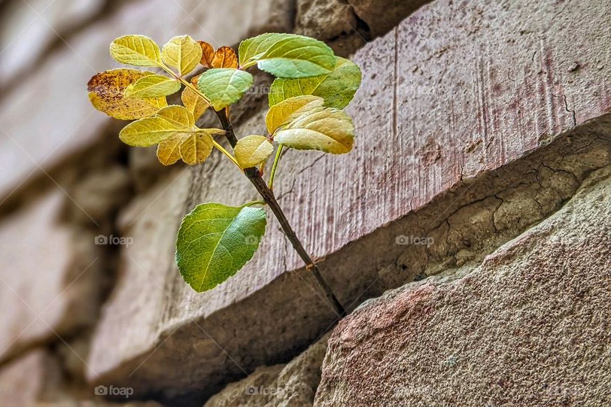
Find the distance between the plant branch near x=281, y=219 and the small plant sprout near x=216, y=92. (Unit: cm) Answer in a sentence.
In the real scene, the plant branch near x=281, y=219 and the small plant sprout near x=216, y=92 are separated by 6.0 cm, point to point.

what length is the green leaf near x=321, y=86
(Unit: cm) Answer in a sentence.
Measured end to end, the green leaf near x=321, y=86 is approximately 3.4 cm.

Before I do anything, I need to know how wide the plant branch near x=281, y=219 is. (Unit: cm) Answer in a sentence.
The real-world width of the plant branch near x=281, y=219 is close to 0.3 cm.

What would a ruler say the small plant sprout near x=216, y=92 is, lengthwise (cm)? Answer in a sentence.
Tip to tip, the small plant sprout near x=216, y=92 measures about 11.4 cm.

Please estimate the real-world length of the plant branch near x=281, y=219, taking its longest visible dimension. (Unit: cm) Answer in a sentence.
The true length of the plant branch near x=281, y=219, not its pixel size, is 8.7 cm.

